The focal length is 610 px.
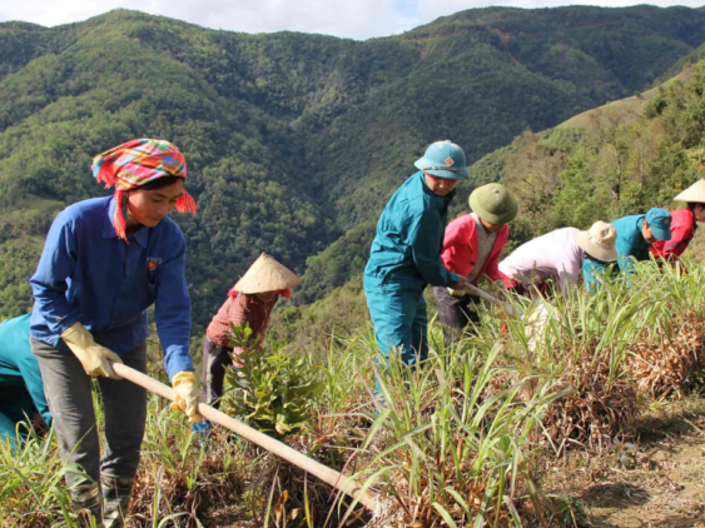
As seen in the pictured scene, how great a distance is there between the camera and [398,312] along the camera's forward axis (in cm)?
326

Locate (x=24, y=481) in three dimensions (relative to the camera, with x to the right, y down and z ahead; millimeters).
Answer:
(-1124, 746, 2123)

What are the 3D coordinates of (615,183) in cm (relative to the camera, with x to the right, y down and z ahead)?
(1223, -375, 2791)

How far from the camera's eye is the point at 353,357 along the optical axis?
10.9 ft

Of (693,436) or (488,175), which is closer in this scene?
(693,436)

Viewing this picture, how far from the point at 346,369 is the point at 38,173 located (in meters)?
87.5

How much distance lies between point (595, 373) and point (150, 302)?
1.91 meters

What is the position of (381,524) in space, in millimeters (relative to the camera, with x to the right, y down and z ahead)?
(92, 826, 1922)

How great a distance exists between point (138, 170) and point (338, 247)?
67734 millimetres

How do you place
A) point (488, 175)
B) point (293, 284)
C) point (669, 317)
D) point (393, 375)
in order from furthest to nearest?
point (488, 175) > point (293, 284) > point (669, 317) > point (393, 375)

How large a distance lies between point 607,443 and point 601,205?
85.4 feet

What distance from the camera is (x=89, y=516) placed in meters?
2.24

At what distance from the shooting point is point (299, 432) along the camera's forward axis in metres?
2.47

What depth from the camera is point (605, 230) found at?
161 inches

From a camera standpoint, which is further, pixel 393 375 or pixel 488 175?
pixel 488 175

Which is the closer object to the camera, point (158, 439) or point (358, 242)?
point (158, 439)

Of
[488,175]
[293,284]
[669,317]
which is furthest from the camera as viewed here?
[488,175]

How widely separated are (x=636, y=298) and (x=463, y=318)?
1360 millimetres

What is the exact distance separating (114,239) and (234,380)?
2.35 feet

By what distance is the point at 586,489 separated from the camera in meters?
2.41

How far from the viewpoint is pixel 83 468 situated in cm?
225

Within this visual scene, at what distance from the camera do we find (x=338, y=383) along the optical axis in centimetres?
290

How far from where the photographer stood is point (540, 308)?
2983 millimetres
